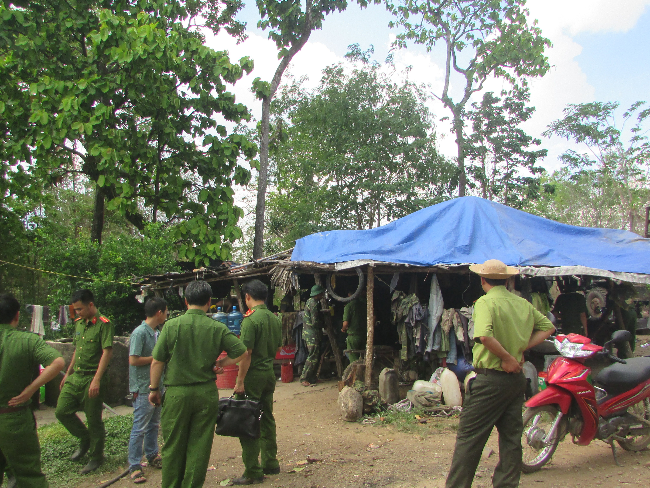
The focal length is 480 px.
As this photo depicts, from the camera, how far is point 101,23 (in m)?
10.1

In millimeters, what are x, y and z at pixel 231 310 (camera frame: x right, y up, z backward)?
(-2288, -1621, -11569)

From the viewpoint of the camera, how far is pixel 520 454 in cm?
351

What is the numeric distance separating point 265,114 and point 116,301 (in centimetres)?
693

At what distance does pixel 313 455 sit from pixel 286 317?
202 inches

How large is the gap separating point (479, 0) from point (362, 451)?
2228 centimetres

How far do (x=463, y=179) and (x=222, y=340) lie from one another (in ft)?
57.7

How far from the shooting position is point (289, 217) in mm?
19949

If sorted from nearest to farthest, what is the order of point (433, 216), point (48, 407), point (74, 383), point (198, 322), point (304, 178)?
point (198, 322) → point (74, 383) → point (48, 407) → point (433, 216) → point (304, 178)

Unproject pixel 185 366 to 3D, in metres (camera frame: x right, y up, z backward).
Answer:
(-1.08, -0.94, -3.64)

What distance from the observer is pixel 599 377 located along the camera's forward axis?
4.56 m

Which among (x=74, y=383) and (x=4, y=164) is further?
(x=4, y=164)

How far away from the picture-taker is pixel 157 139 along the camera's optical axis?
12.0 metres

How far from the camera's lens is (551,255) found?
7.91 m

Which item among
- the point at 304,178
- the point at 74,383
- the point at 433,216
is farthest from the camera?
the point at 304,178

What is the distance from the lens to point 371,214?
19.6m

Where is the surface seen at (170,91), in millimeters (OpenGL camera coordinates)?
(-3656, 3588, -11326)

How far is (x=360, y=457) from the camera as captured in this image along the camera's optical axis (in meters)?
5.01

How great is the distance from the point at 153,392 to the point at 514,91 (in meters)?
21.0

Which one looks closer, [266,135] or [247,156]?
[247,156]

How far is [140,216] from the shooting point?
12.7 metres

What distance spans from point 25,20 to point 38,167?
3.74 metres

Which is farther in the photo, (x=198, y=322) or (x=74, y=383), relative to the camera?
(x=74, y=383)
